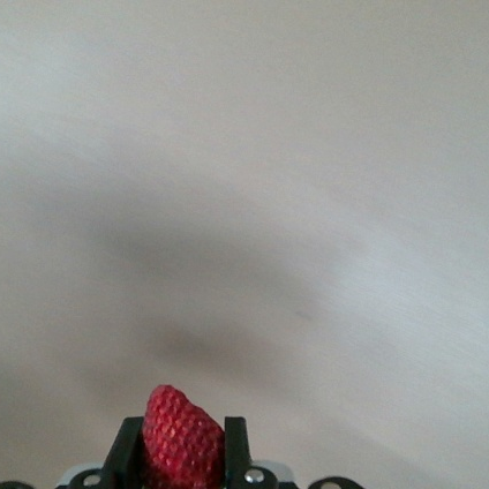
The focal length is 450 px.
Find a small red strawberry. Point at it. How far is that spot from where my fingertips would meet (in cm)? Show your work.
Where the fingertips would meet: at (184, 441), depth ≈ 16.4 cm
Small red strawberry: at (183, 441), depth ≈ 13.8 cm
Forward = object depth − fingertip depth = 13.8 − 16.4 = -2.6 cm
Right of the fingertips ≈ 0.2 cm
Down from the fingertips ≈ -1.0 cm
Distance = √(forward² + right² + down²) = √((-2.6)² + 0.2² + (-1.0)²) = 2.8 cm
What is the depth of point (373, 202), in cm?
23.4
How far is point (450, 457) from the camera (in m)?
0.234
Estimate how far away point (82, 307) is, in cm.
26.3
